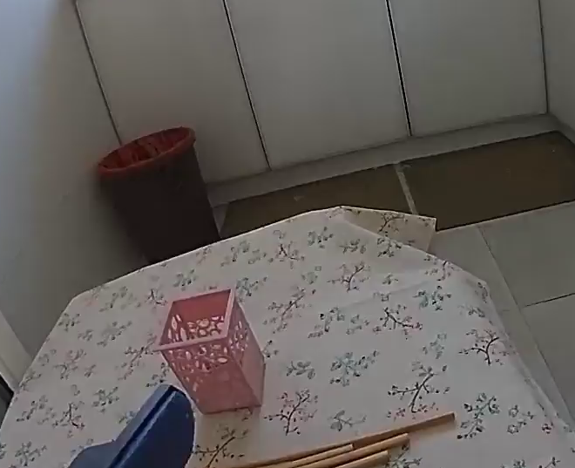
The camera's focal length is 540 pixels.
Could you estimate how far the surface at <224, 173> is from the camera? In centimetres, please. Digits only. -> 154.2
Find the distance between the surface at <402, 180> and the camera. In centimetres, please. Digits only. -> 143.1
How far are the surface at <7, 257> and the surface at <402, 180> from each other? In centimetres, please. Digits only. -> 100.6
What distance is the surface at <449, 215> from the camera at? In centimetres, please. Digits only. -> 122.2
